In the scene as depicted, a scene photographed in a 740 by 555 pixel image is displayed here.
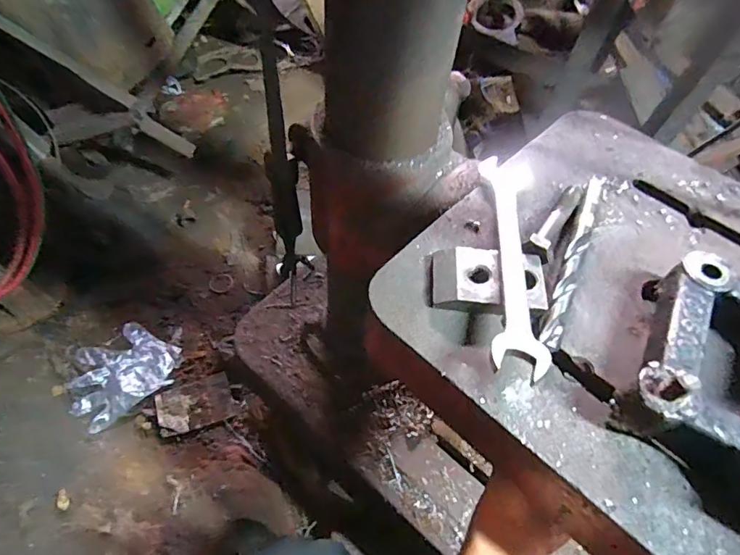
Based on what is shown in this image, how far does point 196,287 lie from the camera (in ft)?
3.69

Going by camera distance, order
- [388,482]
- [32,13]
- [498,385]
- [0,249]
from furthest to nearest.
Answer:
[0,249] > [32,13] > [388,482] > [498,385]

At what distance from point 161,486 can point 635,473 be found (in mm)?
829

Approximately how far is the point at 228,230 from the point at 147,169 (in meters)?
0.29

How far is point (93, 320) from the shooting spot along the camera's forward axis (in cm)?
102.2

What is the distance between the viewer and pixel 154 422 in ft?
2.98

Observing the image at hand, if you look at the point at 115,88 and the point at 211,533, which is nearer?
the point at 211,533

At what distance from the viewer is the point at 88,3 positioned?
0.97 metres

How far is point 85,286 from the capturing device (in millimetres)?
1069

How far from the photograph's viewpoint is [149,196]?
1.22m

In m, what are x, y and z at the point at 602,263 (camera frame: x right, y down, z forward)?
(0.164, -0.010, 0.362)

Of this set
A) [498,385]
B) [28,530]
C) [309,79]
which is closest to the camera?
[498,385]

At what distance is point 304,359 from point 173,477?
0.39m

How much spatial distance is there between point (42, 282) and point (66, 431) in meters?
0.34

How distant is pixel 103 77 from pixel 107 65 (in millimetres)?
49

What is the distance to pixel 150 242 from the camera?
3.823 ft

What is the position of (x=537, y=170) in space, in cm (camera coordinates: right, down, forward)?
(13.4, -8.7, 40.7)

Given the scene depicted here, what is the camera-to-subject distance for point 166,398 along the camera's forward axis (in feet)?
3.06

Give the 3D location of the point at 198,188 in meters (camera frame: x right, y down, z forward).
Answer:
(-0.457, -0.236, 1.266)

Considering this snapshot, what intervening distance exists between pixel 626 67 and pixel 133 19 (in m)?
1.36

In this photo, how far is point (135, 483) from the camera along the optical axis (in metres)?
0.86

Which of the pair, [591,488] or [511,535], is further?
[511,535]
